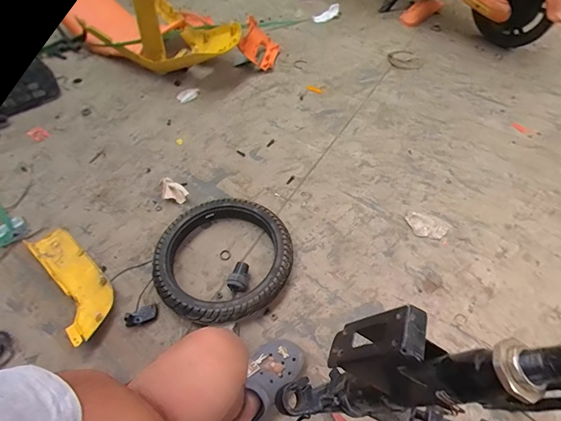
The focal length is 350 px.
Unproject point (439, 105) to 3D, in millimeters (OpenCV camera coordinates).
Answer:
(615, -406, 1368)

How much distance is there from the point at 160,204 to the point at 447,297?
83.3cm

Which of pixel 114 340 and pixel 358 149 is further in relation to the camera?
pixel 358 149

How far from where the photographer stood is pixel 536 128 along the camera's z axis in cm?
129.4

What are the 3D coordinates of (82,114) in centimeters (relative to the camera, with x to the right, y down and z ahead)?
(-66.8, -32.3, 119.2)

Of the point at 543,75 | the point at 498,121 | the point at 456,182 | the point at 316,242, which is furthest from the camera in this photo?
the point at 543,75

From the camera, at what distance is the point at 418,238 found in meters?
1.020

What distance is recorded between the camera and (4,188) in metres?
1.072

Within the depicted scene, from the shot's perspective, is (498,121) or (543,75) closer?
(498,121)

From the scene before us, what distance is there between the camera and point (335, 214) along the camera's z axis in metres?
1.070

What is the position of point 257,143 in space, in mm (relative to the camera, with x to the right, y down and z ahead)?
(-79, -233, 1229)

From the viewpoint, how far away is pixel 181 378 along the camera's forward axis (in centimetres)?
38.7

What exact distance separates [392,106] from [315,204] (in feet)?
1.880

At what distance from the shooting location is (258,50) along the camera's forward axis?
150.7 centimetres

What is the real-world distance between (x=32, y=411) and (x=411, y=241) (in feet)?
3.056

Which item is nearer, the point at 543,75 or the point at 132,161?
the point at 132,161

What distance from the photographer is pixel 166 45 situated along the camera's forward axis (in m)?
1.356

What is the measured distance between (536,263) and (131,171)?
120.1cm

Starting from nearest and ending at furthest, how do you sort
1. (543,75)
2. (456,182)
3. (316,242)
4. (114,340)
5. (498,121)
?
(114,340)
(316,242)
(456,182)
(498,121)
(543,75)

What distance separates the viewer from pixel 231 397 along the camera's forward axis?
40.4 centimetres

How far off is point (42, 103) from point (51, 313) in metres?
0.774

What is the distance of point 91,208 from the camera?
1029mm

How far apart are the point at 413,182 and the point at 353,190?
0.198 m
